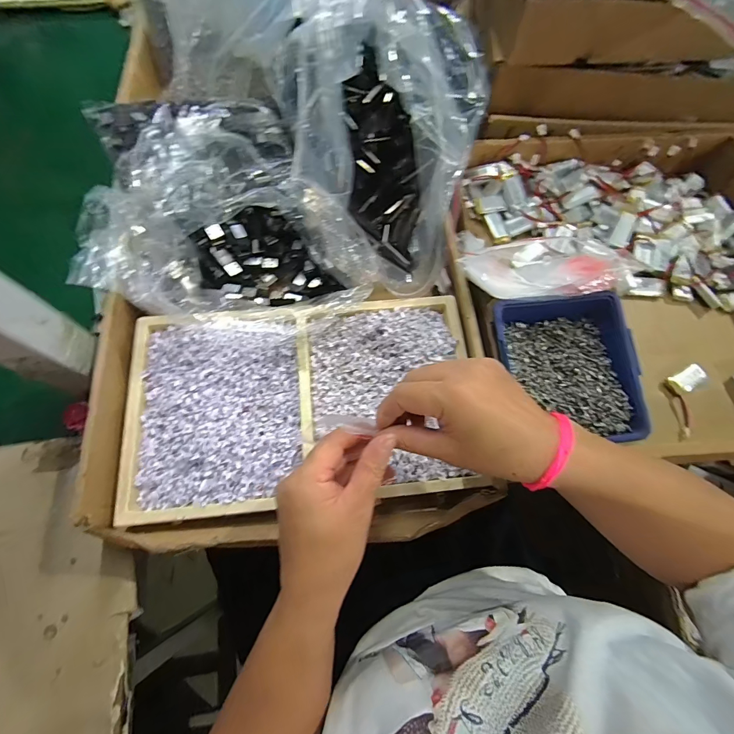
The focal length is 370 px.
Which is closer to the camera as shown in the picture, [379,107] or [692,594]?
[692,594]

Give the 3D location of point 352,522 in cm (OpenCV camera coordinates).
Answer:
(-0.9, 9.9, 23.3)

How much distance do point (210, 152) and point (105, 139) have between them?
0.390 feet

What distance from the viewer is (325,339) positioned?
0.385m

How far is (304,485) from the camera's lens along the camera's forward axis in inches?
9.08

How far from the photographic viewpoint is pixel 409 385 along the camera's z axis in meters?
0.241

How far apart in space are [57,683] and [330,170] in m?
0.520

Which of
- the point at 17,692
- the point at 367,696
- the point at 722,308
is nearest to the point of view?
the point at 367,696

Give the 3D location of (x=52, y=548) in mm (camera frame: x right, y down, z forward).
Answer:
(-282, 162, 327)

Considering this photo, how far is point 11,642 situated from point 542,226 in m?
0.650

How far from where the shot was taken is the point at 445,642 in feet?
0.834

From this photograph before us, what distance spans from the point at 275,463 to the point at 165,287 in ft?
0.690

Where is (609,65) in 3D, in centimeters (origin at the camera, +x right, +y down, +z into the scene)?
(29.1, -36.2, 45.8)

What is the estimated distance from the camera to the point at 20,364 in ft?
0.939

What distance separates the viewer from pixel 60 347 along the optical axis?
0.298 meters

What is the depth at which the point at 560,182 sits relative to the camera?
44.6 centimetres

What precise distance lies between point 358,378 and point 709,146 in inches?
20.27

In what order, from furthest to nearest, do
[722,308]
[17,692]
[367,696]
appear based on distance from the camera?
[722,308] > [17,692] > [367,696]

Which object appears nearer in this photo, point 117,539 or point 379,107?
point 117,539

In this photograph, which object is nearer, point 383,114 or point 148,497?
point 148,497

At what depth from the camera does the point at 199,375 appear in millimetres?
352

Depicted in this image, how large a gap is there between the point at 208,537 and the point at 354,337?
22.2 centimetres

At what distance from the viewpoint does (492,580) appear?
1.287 ft
